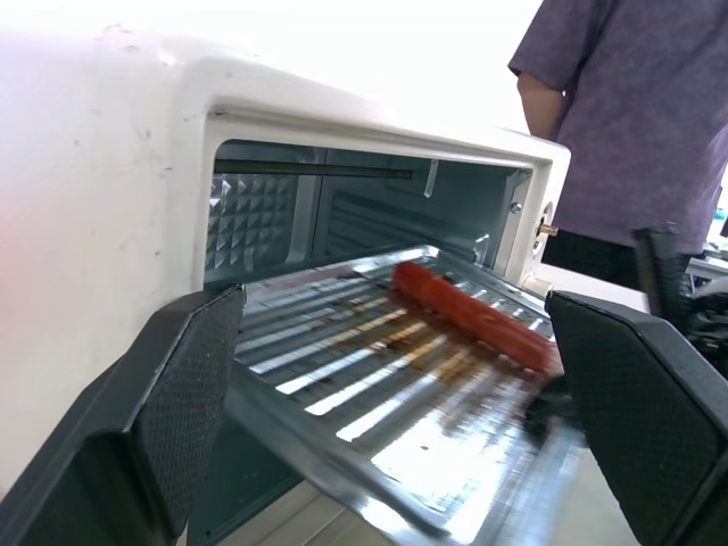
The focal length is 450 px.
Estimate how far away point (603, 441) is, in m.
0.079
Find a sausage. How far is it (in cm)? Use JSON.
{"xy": [473, 315], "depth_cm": 25.6}
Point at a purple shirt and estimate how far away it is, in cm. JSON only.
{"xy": [643, 130], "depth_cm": 77.8}
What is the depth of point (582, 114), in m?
0.811
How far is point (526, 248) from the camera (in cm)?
35.4
